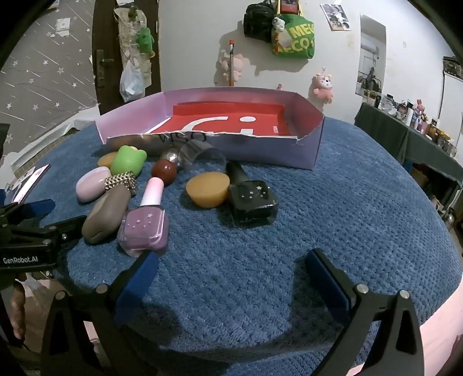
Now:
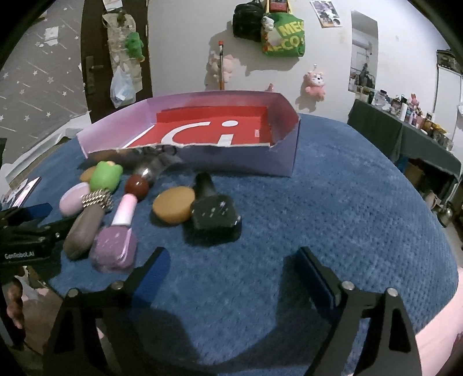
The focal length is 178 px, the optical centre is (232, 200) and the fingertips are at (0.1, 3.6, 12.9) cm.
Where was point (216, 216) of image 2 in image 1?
[255, 198]
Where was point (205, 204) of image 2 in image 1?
[243, 187]
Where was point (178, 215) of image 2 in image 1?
[213, 197]
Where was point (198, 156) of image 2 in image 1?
[226, 146]
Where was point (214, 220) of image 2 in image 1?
[253, 202]
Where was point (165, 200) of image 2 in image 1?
[199, 183]
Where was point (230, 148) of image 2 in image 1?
[259, 139]
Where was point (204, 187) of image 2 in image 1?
[236, 173]
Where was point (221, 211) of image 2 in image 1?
[259, 194]
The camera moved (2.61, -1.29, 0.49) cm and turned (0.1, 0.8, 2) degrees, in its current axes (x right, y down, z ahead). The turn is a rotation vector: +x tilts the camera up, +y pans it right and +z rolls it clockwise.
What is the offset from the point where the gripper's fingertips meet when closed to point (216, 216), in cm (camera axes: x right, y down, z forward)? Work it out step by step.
Match in image 1: (255, 198)
Lens distortion: small
Corrected for the turn = (255, 198) rotated by (-0.1, -0.8, -2) degrees = (252, 198)
Shift in x = 252 - 216 = 36 px
Pixels from centre = 252 - 232 = 20 px
Depth = (focal length * move right - pixels from centre * move ahead) / shift = (178 * 2.61 - 20 * 0.49) / 36 = (464.58 - 9.8) / 36 = 454.78 / 36 = 12.6 cm
Right of the camera = (x - centre x) * depth / focal length = (216 - 232) * 12.6 / 178 = -1.1 cm
Down from the camera = (y - centre y) * depth / focal length = (216 - 200) * 12.6 / 178 = 1.1 cm
Offset = (right, down, depth) - fingertips = (-1.1, 1.1, 12.6) - (0.1, 3.6, 12.9) = (-1.2, -2.5, -0.3) cm
If I closed now, would that point be between the fingertips? no
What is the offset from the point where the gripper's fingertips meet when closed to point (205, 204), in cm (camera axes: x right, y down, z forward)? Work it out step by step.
Match in image 1: (243, 187)
Lens distortion: small
Corrected for the turn = (243, 187) rotated by (-0.1, -0.8, -2) degrees = (240, 187)
Shift in x = 240 - 205 = 35 px
Pixels from centre = 240 - 232 = 8 px
Depth = (focal length * move right - pixels from centre * move ahead) / shift = (178 * 2.61 - 8 * 0.49) / 35 = (464.58 - 3.92) / 35 = 460.66 / 35 = 13.2 cm
Right of the camera = (x - centre x) * depth / focal length = (205 - 232) * 13.2 / 178 = -2.0 cm
Down from the camera = (y - centre y) * depth / focal length = (204 - 200) * 13.2 / 178 = 0.3 cm
Offset = (right, down, depth) - fingertips = (-2.0, 0.3, 13.2) - (0.1, 3.6, 12.9) = (-2.1, -3.3, 0.3) cm
If I closed now, would that point be between the fingertips? no
